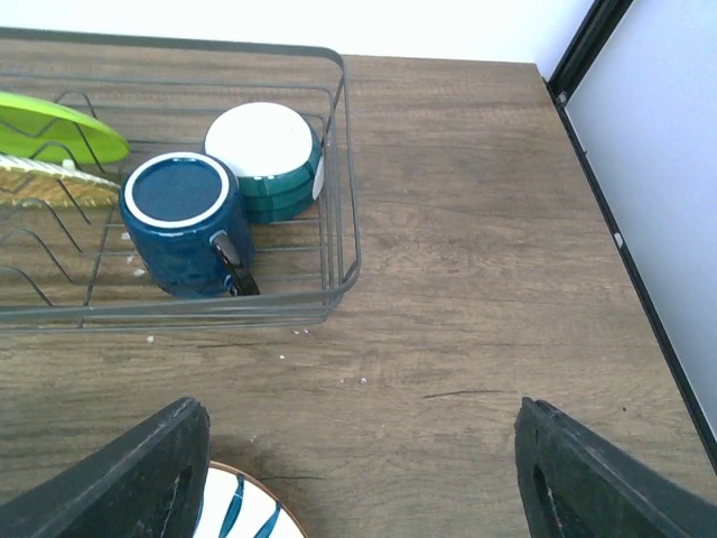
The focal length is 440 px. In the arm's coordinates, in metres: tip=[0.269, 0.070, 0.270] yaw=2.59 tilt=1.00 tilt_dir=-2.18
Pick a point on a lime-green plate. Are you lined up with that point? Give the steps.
Lime-green plate: pixel (26, 114)
Spot straight below the gripper: (327, 507)
Gap right in the image ≈ -0.254 m
Gap up in the image ≈ 0.260 m
Image right, in the arm's axes = (cos(yaw), sin(yaw)) = (cos(2.59), sin(2.59)) = (-0.852, 0.524)
Image up, in the arm's axes = (-sin(yaw), cos(yaw)) = (-0.524, -0.852)
Move = gap right · image right + gap up · image up = -0.254 · (-0.852, 0.524) + 0.260 · (-0.524, -0.852) = (0.080, -0.355) m
Target = tip + move = (0.269, 0.070) + (0.080, -0.355) = (0.349, -0.285) m
Length of the move = √(0.080² + (-0.355)²) = 0.364 m
Lined up (within 0.02 m)? 0.364 ≥ 0.02, so no
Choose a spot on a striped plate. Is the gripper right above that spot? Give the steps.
Striped plate: pixel (240, 509)
Spot straight below the gripper: (327, 507)
Gap right in the image ≈ -0.058 m
Gap up in the image ≈ -0.004 m
Image right, in the arm's axes = (cos(yaw), sin(yaw)) = (cos(2.59), sin(2.59)) = (-0.852, 0.524)
Image up, in the arm's axes = (-sin(yaw), cos(yaw)) = (-0.524, -0.852)
Move = gap right · image right + gap up · image up = -0.058 · (-0.852, 0.524) + (-0.004) · (-0.524, -0.852) = (0.052, -0.027) m
Target = tip + move = (0.269, 0.070) + (0.052, -0.027) = (0.321, 0.043) m
Length of the move = √(0.052² + (-0.027)²) = 0.059 m
Lined up (within 0.02 m)? 0.059 ≥ 0.02, so no
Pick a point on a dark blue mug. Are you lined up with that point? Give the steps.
Dark blue mug: pixel (183, 213)
Spot straight below the gripper: (327, 507)
Gap right in the image ≈ -0.110 m
Gap up in the image ≈ 0.167 m
Image right, in the arm's axes = (cos(yaw), sin(yaw)) = (cos(2.59), sin(2.59)) = (-0.852, 0.524)
Image up, in the arm's axes = (-sin(yaw), cos(yaw)) = (-0.524, -0.852)
Move = gap right · image right + gap up · image up = -0.110 · (-0.852, 0.524) + 0.167 · (-0.524, -0.852) = (0.006, -0.200) m
Target = tip + move = (0.269, 0.070) + (0.006, -0.200) = (0.275, -0.130) m
Length of the move = √(0.006² + (-0.200)²) = 0.200 m
Lined up (within 0.02 m)? 0.200 ≥ 0.02, so no
